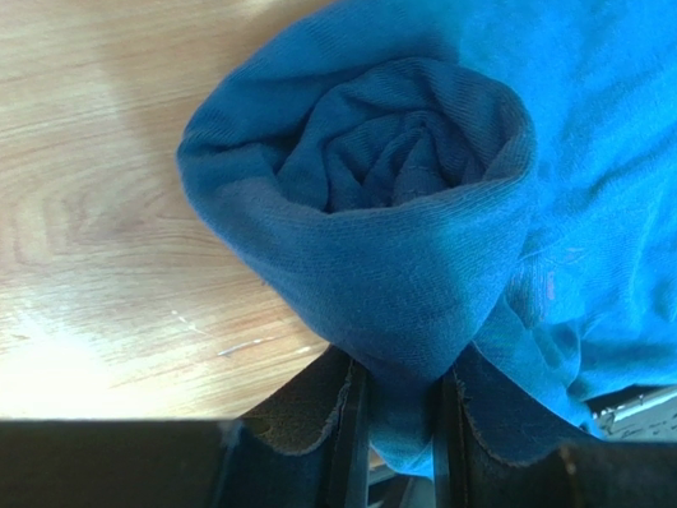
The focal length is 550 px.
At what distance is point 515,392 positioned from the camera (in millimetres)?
86

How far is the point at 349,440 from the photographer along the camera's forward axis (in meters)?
0.07

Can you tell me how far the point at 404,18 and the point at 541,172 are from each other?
60mm

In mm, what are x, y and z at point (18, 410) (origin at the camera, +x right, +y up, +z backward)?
(-85, -42, -160)

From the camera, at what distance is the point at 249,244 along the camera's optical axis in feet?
0.34

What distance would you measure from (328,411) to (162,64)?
0.07 m

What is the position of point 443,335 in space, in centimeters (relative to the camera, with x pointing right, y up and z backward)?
(2.0, -1.5, -10.2)

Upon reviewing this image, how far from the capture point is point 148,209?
12.6cm

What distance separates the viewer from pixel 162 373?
6.53 inches

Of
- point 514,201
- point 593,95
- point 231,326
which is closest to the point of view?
point 514,201

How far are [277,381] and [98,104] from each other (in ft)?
0.35

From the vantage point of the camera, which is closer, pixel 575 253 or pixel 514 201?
pixel 514 201

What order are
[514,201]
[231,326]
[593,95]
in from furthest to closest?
[231,326] → [593,95] → [514,201]

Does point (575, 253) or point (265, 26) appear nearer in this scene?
point (265, 26)

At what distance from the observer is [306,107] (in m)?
0.12

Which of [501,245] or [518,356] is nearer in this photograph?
[501,245]

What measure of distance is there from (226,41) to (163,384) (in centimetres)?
10.6

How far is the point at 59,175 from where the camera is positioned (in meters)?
0.12

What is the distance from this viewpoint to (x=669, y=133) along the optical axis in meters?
0.14

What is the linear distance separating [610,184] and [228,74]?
108mm

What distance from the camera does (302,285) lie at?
10.1 centimetres

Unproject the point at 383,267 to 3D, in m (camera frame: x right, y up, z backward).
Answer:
(0.008, -0.002, -0.095)

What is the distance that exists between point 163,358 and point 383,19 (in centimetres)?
10.9
